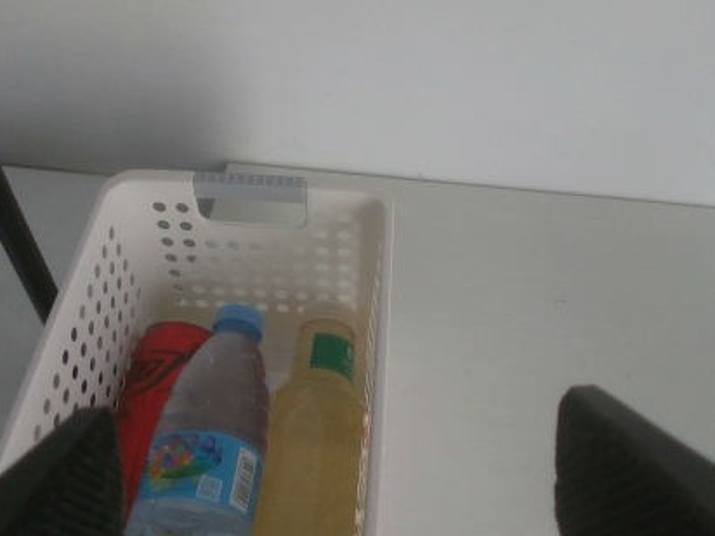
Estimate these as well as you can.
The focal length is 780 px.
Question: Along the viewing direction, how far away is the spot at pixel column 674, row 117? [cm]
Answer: 59.0 cm

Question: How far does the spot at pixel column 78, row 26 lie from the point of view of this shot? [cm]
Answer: 59.3 cm

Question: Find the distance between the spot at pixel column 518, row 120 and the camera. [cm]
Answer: 61.1 cm

